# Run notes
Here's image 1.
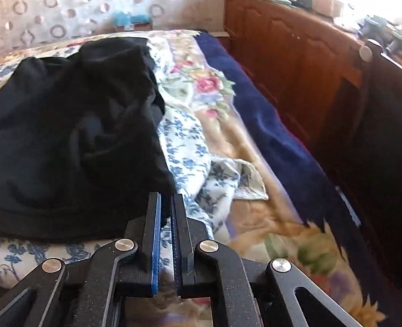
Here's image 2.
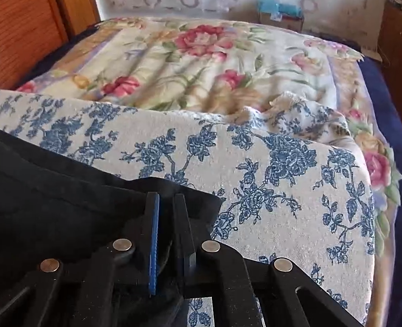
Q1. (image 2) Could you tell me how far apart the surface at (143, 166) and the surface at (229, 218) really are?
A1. Going straight from the surface at (143, 166) to the surface at (229, 218) covers 80 mm.

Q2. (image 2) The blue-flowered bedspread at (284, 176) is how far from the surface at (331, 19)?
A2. The real-world distance between the surface at (331, 19) and the blue-flowered bedspread at (284, 176) is approximately 1826 mm.

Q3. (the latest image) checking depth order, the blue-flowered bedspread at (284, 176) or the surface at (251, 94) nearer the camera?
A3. When the blue-flowered bedspread at (284, 176) and the surface at (251, 94) are compared by distance to the camera, the closer is the blue-flowered bedspread at (284, 176).

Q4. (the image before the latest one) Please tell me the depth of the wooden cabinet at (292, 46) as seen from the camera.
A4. The depth of the wooden cabinet at (292, 46) is 1204 mm.

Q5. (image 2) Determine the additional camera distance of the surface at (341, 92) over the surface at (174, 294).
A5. Taking the surface at (174, 294) as the reference, the surface at (341, 92) is farther away by 571 mm.

